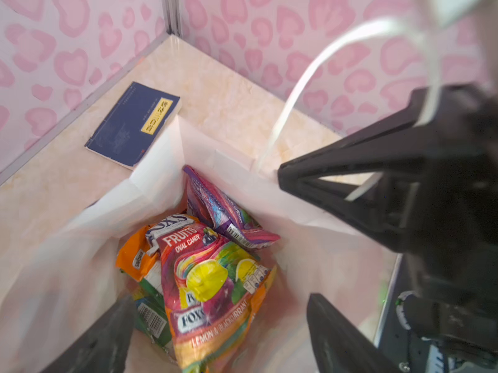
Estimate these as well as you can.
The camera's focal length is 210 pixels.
Measured from the camera, the blue book is 17.2 in away.
The snack packet located at [210, 205] measures 1.4 in across.
The depth at the white label located at [191, 319] is 6.7 in.
The snack packet located at [210, 205] lies at roughly 9.0 in from the camera.
Based on the photo, the length of the snack packet located at [210, 205] is estimated at 4.3 in.
